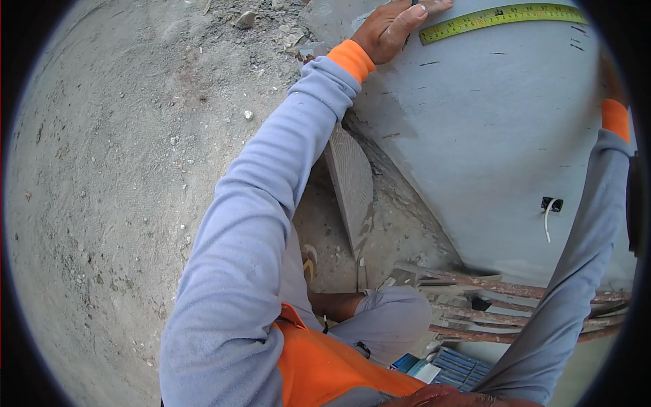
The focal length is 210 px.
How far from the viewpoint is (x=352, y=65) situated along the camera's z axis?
8.19 inches

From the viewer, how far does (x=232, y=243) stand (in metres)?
0.175

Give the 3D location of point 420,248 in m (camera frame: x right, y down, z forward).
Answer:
(0.603, 0.279, 1.215)

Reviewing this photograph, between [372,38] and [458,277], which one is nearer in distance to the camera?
[372,38]

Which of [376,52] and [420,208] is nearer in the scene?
[376,52]

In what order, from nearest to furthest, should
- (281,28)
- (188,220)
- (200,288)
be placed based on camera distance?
(200,288), (188,220), (281,28)

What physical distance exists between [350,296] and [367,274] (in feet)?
1.474

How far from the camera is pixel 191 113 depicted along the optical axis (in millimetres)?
216

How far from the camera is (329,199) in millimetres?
780

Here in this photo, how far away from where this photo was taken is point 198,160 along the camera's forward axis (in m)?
0.235

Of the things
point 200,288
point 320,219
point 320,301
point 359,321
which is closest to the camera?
point 200,288

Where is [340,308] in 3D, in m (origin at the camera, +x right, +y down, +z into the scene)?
(0.041, 0.293, 0.537)

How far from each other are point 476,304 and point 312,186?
1.845 m

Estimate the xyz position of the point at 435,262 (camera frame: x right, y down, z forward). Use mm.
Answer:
(820, 435, 1364)

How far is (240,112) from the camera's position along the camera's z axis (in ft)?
0.849

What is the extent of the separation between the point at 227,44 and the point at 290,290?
45.9cm

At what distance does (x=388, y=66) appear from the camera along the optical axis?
0.288 m

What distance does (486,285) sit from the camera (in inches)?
25.80

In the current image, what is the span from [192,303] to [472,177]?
0.565 m

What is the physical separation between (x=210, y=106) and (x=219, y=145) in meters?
0.060

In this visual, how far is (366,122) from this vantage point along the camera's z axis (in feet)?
1.552

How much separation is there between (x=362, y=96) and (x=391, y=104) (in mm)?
63

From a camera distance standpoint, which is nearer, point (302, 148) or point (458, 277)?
point (302, 148)
